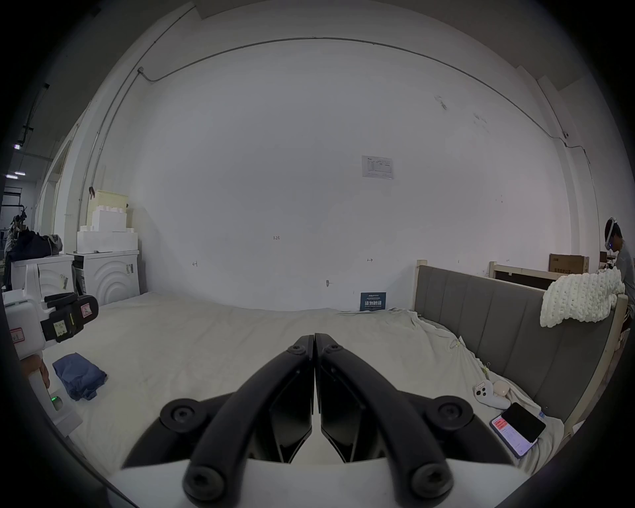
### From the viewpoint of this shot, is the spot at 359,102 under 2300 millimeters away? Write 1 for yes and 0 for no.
1

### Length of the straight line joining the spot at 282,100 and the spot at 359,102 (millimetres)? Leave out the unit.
612

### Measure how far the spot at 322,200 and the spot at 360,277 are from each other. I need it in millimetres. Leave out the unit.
569

